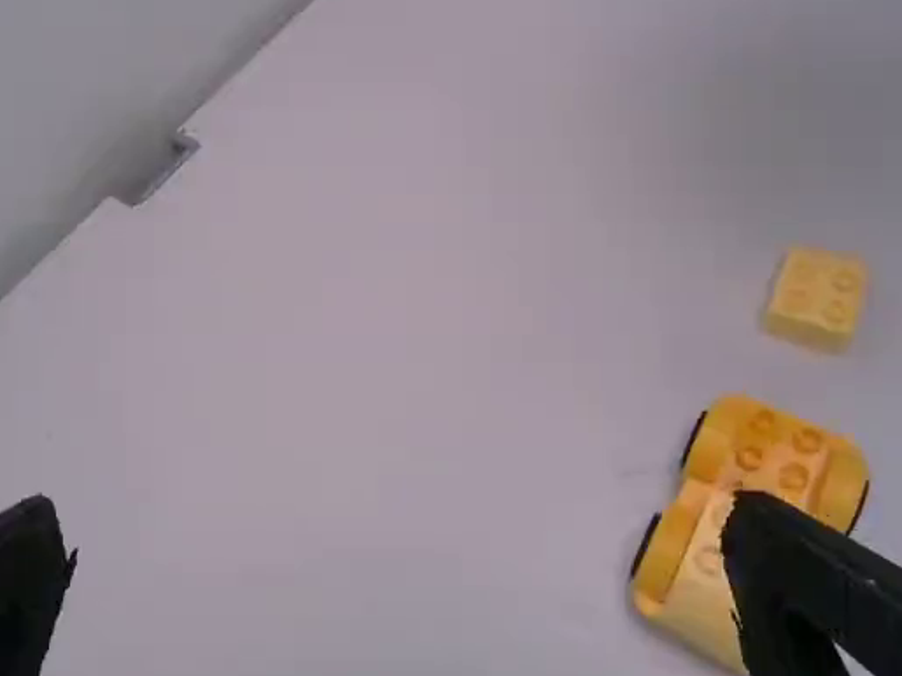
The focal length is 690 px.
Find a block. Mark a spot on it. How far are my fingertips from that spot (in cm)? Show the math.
Where the fingertips would meet: pixel (396, 533), depth ≈ 9.5 cm
Block: pixel (817, 303), depth ≈ 28.7 cm
Forward = object depth - fingertip depth = 28.7 - 9.5 = 19.2 cm
Right of the fingertips ≈ 17.9 cm
Down from the fingertips ≈ -2.7 cm
Total distance = √(forward² + right² + down²) = √(19.2² + 17.9² + (-2.7)²) = 26.4 cm
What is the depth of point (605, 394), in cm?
30.7
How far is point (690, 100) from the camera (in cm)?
38.9
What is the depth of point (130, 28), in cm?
46.2
